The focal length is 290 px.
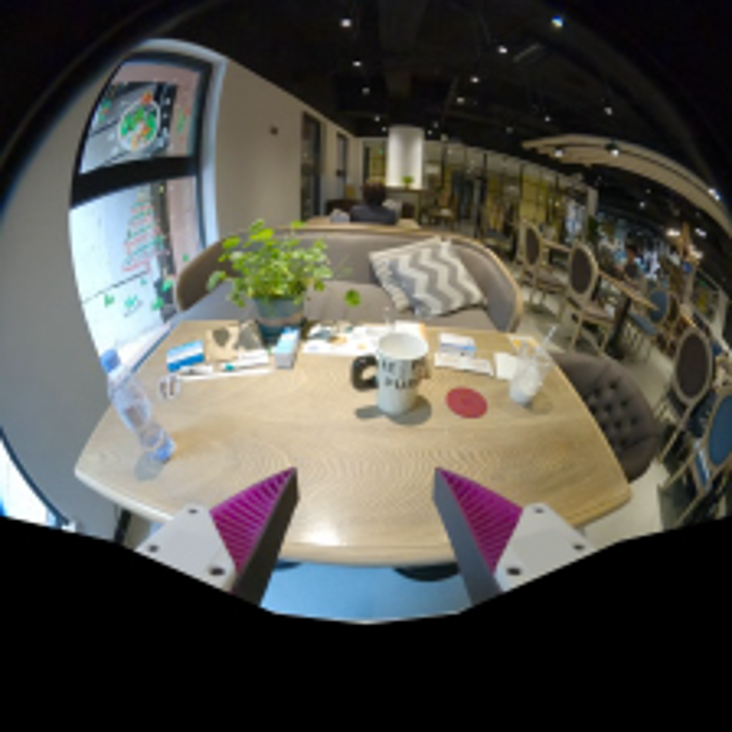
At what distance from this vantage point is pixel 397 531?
0.340 metres

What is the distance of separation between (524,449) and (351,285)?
4.529ft

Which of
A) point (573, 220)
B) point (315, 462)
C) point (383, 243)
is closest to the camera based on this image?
point (315, 462)

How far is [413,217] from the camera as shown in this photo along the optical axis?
4.053 meters

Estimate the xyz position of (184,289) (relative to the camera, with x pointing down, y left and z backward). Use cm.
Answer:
(-40.0, 97.5, -125.3)

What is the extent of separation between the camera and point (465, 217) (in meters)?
5.474

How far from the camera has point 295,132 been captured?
2.481 m

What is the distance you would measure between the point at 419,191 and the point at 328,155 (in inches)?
67.57

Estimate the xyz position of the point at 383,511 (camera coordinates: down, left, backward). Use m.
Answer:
(0.208, -0.023, -0.366)

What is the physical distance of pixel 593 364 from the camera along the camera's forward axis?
2.861ft

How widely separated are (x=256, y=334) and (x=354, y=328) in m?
0.266

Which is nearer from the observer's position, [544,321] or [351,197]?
[544,321]

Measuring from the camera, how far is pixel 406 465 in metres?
0.433

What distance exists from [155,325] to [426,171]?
6.025 m

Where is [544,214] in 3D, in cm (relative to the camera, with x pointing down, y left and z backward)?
(-347.1, -406.7, -493.1)

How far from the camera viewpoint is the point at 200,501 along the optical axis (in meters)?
0.343

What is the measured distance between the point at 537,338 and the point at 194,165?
3174 millimetres

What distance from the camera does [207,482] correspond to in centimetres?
37.3

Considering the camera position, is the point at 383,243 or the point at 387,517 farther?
the point at 383,243

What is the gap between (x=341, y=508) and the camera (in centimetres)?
36.7

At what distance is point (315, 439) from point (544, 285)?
3.058 m

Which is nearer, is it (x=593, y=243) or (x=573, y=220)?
(x=593, y=243)

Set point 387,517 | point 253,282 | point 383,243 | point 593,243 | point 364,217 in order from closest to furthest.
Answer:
point 387,517 < point 253,282 < point 383,243 < point 364,217 < point 593,243
